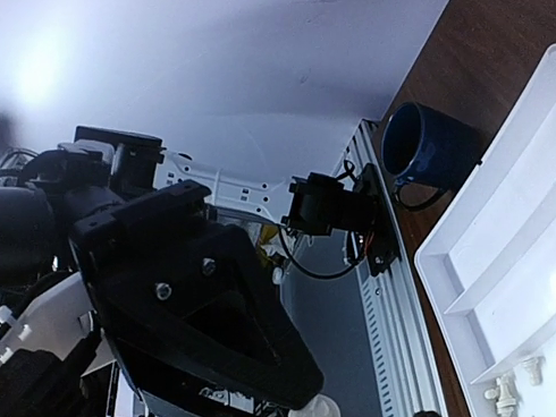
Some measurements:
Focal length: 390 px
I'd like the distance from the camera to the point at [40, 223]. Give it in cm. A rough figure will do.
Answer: 18cm, roughly.
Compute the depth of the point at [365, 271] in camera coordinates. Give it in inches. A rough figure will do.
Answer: Roughly 23in.
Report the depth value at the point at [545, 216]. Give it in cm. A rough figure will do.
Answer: Around 27cm.
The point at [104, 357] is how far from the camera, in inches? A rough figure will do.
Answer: It's about 6in away.
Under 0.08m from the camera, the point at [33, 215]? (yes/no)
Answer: No
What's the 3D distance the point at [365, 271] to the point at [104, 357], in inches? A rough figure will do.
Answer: I get 19in.
